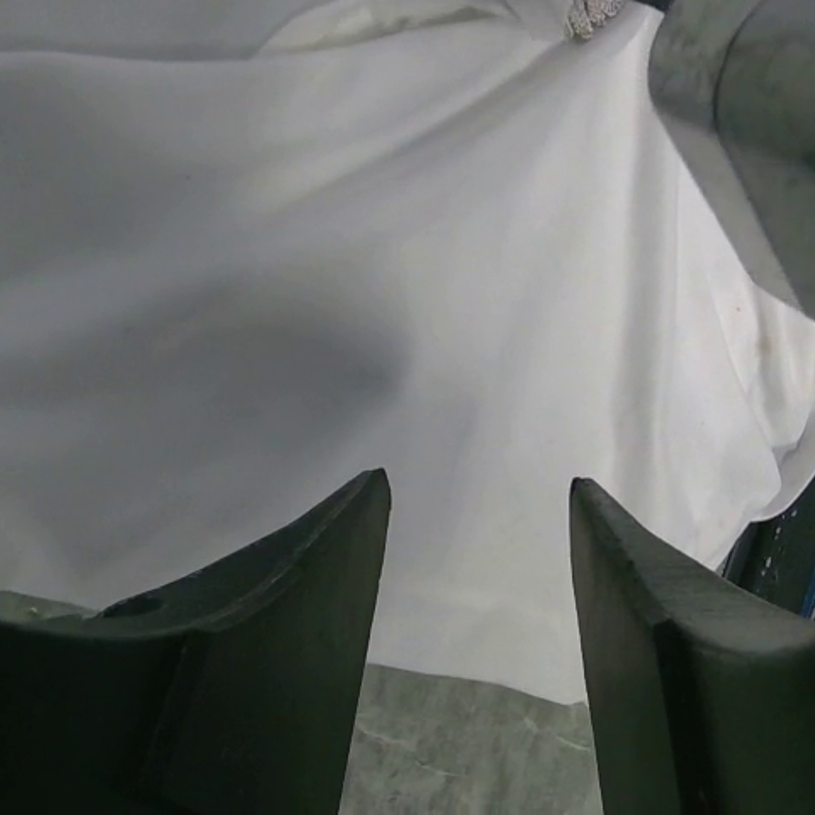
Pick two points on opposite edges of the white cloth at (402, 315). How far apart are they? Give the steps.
Real span ≈ 18.3 cm
Edge pixels: (402, 31), (402, 666)
Span in pixels = 666 − 31 = 635 px
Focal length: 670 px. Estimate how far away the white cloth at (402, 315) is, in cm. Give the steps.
Depth = focal length × real span ÷ span in pixels = 670 × 18.3 ÷ 635 = 19.3 cm
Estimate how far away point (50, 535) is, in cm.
13.7
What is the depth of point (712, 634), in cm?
6.5
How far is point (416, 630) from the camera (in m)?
0.208
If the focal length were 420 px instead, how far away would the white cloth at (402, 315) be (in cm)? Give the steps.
Depth = focal length × real span ÷ span in pixels = 420 × 18.3 ÷ 635 = 12.1 cm
